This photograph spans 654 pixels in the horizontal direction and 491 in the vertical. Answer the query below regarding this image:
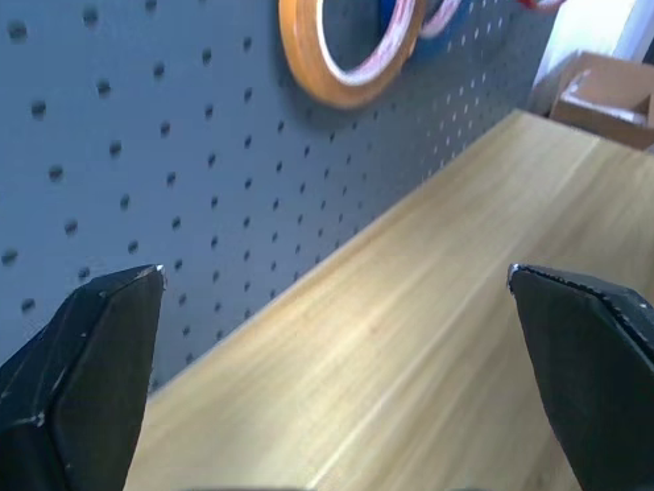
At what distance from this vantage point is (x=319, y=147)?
1.111ft

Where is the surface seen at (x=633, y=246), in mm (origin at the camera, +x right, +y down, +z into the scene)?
(247, 1, 432)

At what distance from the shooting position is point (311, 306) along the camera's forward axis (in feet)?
1.12

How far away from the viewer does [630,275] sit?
1.323ft

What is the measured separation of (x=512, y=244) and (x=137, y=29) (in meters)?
0.32

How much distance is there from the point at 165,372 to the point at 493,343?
8.29 inches

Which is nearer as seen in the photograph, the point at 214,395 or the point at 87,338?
the point at 87,338

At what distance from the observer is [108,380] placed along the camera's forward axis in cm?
7.4

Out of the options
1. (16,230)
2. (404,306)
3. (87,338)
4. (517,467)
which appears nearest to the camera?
(87,338)

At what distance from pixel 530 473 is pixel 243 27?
265 millimetres

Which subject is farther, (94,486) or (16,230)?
(16,230)

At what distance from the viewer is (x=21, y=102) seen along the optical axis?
0.563ft

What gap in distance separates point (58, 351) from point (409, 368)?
0.28 metres

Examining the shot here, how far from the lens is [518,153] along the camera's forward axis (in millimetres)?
519

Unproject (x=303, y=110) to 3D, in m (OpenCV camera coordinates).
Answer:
(-0.014, -0.078, 0.301)

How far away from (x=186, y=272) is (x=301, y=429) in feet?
0.35

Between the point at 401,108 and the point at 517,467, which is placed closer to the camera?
the point at 517,467

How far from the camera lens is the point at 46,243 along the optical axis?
0.20 metres

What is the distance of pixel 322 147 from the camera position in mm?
340

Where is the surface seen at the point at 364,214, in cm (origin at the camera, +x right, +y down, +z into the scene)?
(3.1, -2.6, 44.7)

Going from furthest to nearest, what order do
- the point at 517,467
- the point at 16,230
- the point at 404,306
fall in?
the point at 404,306 > the point at 517,467 > the point at 16,230

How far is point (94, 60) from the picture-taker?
18.6 centimetres

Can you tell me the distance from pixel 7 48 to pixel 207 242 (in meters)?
0.15
